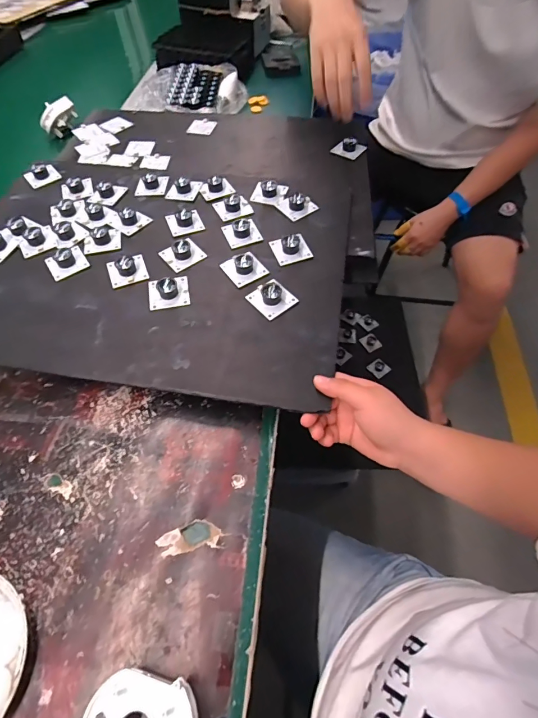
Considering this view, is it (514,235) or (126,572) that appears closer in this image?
(126,572)

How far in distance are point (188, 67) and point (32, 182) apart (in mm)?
488

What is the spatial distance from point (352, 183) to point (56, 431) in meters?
0.50

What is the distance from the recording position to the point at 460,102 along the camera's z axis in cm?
89.4

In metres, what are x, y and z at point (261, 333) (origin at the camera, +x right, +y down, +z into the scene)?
(-0.008, -0.026, 0.413)

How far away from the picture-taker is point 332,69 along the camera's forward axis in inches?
21.48

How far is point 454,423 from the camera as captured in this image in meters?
1.28

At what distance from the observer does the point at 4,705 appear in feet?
0.89

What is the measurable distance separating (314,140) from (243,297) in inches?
14.95

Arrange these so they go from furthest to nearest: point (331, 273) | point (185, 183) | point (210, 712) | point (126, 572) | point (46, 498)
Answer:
point (185, 183)
point (331, 273)
point (46, 498)
point (126, 572)
point (210, 712)

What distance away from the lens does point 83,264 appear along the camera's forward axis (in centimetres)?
47.2

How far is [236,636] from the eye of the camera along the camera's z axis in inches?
11.76

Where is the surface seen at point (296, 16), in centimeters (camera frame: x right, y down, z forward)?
(4.6, -56.3, 64.9)

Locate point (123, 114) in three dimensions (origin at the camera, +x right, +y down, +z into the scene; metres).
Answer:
(-0.261, -0.438, 0.708)

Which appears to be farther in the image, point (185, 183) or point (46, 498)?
point (185, 183)

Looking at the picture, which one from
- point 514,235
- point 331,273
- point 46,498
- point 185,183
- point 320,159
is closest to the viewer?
point 46,498

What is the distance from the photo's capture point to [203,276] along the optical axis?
461 millimetres

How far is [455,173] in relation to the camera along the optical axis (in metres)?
0.97

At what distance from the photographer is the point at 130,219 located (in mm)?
512

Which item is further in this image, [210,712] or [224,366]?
[224,366]

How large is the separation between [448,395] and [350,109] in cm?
99.6

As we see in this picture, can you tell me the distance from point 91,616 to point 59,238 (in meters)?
0.42

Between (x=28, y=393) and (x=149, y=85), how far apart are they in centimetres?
67.3
